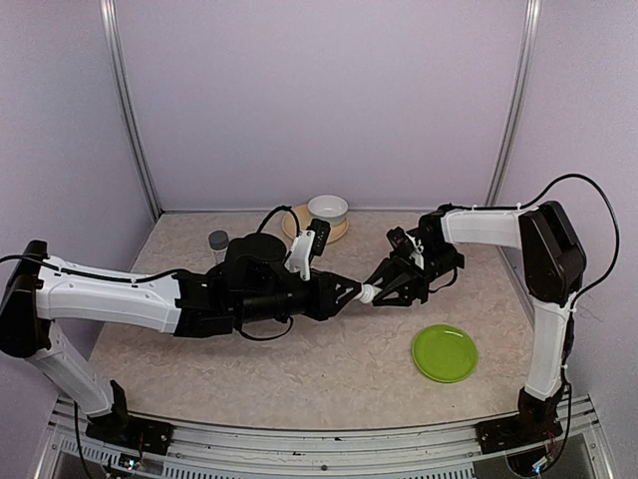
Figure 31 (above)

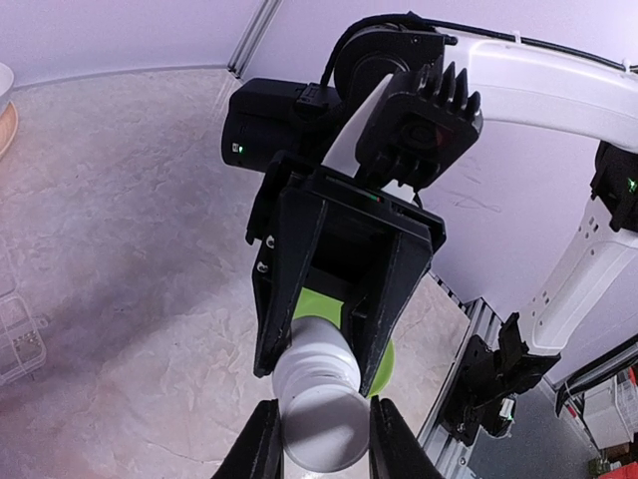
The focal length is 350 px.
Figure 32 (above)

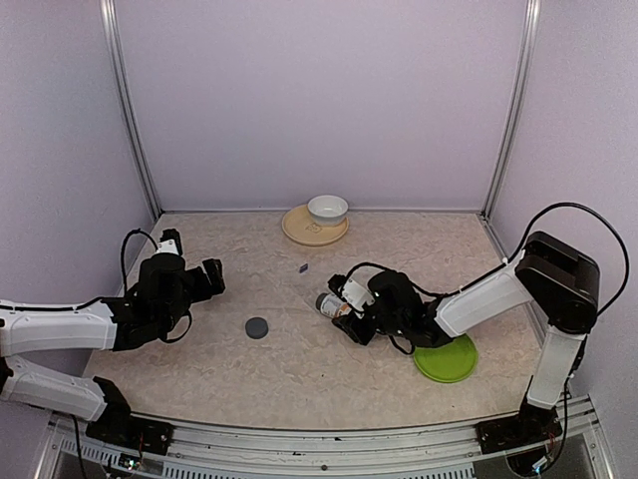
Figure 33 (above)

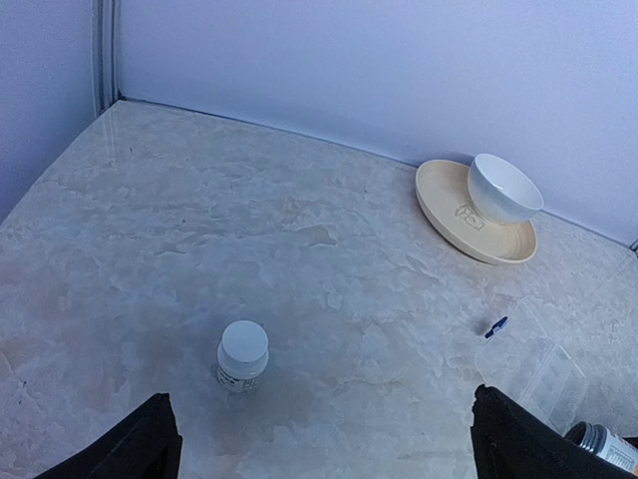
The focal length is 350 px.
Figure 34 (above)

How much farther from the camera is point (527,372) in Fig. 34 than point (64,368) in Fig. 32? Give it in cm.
8.2

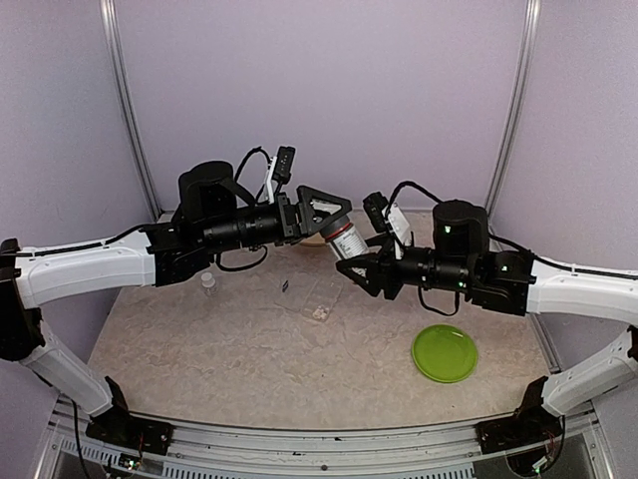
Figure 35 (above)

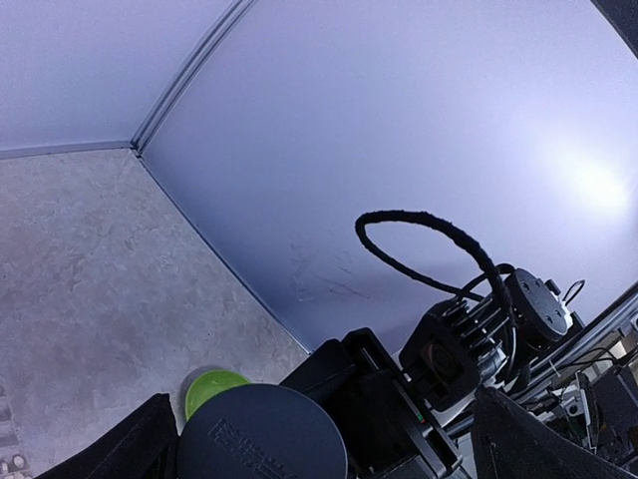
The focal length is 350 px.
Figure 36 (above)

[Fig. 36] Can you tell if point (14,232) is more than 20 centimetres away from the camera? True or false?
True.

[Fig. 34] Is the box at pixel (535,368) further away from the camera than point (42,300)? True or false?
True.

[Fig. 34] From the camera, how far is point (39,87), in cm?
31.4

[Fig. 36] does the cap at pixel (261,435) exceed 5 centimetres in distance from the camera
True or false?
True.

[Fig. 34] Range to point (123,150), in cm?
37.7

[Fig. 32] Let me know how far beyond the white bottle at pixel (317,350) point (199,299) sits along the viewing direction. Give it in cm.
22.2

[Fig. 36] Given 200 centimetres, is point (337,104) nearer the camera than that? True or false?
True.

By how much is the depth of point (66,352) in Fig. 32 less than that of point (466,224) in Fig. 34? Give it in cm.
21.2

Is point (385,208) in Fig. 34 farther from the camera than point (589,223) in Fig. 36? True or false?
False.

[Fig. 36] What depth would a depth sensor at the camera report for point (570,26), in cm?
47.6

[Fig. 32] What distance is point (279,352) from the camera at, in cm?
12.7

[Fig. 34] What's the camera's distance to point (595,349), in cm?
35.8

